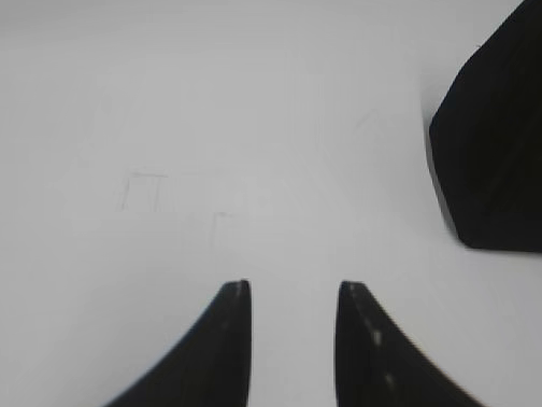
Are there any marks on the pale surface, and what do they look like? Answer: Yes, there are a few faint, thin lines, some of them meeting at corners like parts of box outlines.
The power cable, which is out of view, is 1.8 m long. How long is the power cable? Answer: The power cable is 1.8 m long.
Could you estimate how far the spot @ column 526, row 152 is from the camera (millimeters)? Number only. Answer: 311
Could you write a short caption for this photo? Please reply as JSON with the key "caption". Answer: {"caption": "Two dark gripper fingers over a pale, nearly empty surface, with a black object at the right edge"}
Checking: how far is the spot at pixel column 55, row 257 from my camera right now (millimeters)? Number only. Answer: 339
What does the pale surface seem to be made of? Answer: It looks like a smooth, hard board or tabletop, though the exact material isn't clear from the photo.
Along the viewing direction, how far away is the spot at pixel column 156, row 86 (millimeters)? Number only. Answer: 446
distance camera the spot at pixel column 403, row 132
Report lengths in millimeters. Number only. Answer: 434
